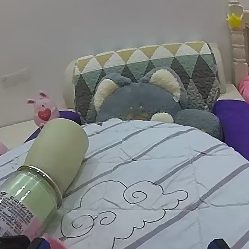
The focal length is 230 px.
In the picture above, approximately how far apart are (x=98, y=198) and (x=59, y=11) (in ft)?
3.807

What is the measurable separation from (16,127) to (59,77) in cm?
45.6

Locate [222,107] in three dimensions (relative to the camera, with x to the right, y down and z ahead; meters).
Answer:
(0.360, -0.075, 0.805)

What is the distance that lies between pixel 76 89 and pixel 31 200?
3.072ft

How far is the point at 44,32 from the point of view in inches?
46.36

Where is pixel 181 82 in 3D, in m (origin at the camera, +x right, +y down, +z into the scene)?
(0.236, -0.187, 0.946)

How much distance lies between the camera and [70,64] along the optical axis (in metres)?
1.149

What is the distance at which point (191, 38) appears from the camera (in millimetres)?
1057

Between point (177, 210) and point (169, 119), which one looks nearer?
point (177, 210)

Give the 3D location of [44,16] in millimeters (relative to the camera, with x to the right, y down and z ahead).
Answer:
(-430, -629, 1132)

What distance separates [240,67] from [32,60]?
112.8cm

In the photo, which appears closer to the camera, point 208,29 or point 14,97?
point 208,29

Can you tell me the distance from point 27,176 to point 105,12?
1078mm

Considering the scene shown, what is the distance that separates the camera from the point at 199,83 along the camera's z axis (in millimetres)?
936

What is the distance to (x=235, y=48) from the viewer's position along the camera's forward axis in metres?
0.999

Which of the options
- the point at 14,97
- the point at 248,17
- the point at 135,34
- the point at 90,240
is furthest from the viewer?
the point at 14,97

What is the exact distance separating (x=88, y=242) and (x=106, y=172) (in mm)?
117

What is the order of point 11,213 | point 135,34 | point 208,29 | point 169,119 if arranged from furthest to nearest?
1. point 135,34
2. point 208,29
3. point 169,119
4. point 11,213

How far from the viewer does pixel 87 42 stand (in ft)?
3.847

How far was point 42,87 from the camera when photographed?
133.7 cm

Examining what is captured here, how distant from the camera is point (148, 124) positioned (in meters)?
0.419

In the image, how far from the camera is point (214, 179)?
0.249 metres

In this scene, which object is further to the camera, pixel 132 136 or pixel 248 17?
pixel 248 17
